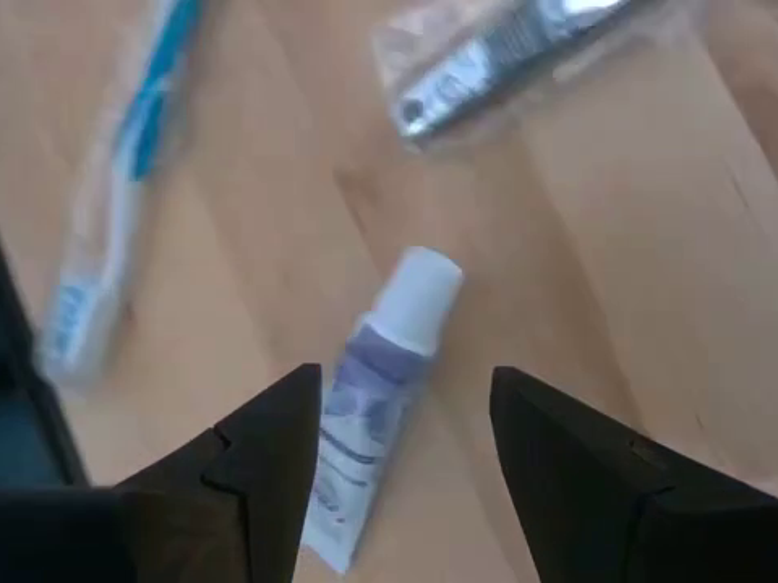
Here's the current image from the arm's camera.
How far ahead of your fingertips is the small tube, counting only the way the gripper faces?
17mm
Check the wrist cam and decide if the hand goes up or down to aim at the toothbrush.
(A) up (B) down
(A)
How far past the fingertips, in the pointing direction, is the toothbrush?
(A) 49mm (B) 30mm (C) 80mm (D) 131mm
(C)
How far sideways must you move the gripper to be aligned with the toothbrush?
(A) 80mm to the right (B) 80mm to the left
(B)
